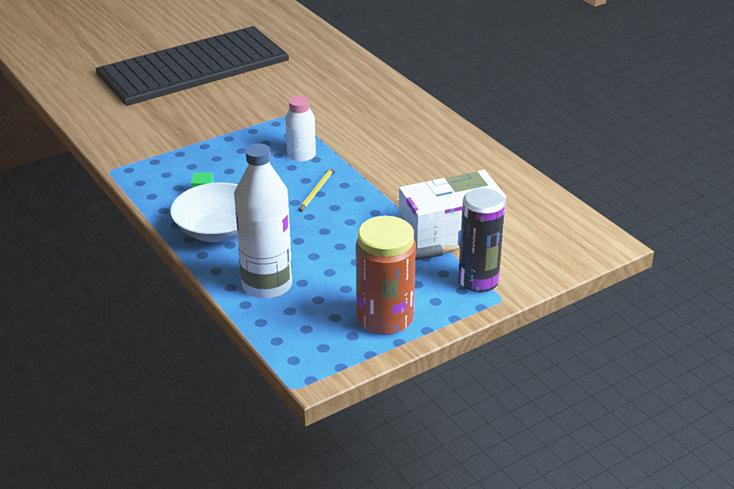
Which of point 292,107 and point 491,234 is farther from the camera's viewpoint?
point 292,107

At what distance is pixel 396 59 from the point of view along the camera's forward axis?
3404 millimetres

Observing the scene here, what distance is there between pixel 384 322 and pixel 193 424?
0.895 m

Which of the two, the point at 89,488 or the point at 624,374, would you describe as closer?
the point at 89,488

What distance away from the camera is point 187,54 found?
202.3 centimetres

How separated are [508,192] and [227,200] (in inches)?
15.96

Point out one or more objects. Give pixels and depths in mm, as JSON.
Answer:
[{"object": "pencil", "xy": [315, 190], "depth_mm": 1700}, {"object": "bottle", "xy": [263, 227], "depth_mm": 1446}]

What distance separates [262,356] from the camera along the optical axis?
1424 mm

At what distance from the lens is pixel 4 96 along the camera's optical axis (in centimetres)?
283.3

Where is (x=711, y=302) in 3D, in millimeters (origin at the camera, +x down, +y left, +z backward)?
(123, -734, -2510)

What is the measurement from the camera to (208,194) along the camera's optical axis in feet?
5.454

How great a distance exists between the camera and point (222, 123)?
6.127 ft

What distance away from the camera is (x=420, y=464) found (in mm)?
2138

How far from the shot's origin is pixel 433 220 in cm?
156.2

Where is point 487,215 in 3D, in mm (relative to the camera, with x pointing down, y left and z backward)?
(-36, -147, -1441)

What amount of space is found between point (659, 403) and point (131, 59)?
117.5 cm

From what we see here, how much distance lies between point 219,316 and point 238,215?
0.140m

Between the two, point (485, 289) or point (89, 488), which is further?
point (89, 488)
